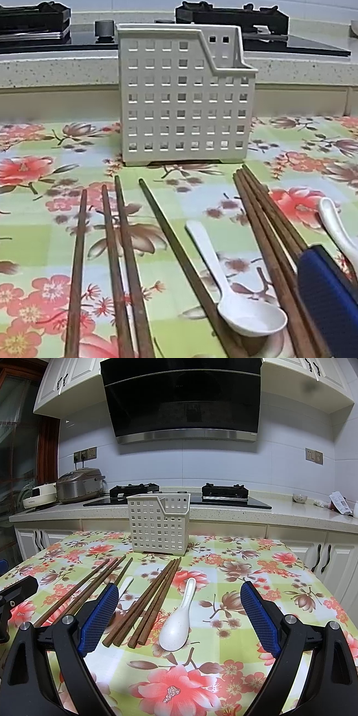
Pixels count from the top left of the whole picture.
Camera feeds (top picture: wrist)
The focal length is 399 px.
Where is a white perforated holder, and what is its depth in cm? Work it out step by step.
Location: (182, 96)
Edge pixels: (120, 95), (255, 91)
Span in pixels = sqrt((255 - 120)^2 + (95 - 91)^2) = 135 px
Real span: about 14.5 cm
Distance from the camera = focal length * real span / span in pixels = 399 * 14.5 / 135 = 42.9 cm
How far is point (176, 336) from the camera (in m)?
0.210
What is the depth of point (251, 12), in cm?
79.0
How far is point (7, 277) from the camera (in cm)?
25.7
